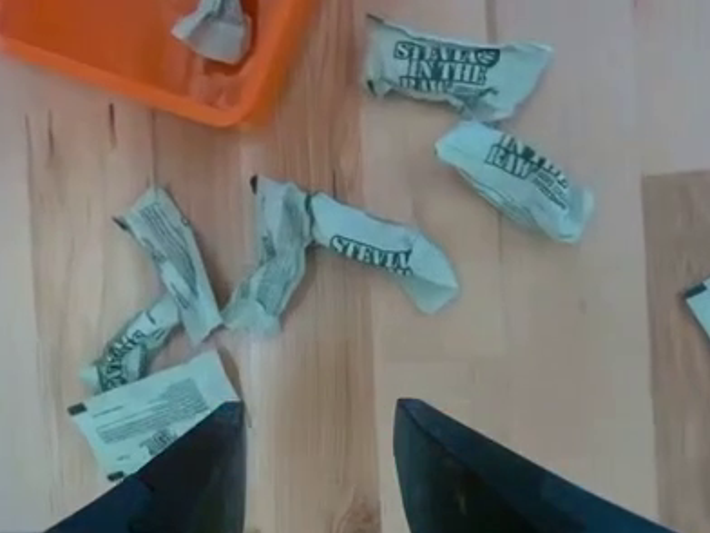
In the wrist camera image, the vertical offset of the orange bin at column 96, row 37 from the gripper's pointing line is 0.083 m up.
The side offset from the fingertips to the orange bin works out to 0.078 m to the left.
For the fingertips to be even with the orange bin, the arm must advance 0.152 m.
